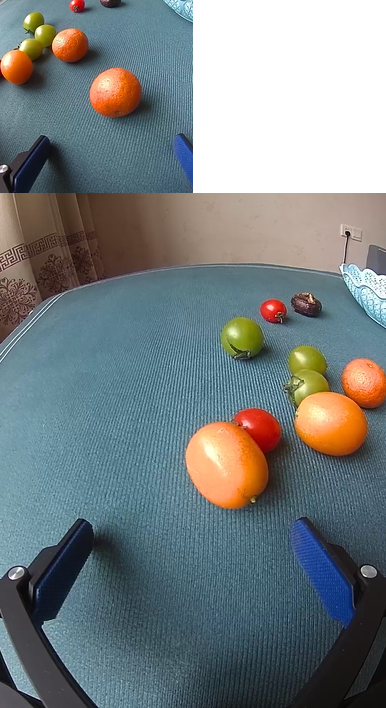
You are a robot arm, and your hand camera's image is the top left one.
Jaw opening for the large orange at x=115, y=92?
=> The span of the large orange at x=115, y=92 from edge to edge is 3.8 centimetres.
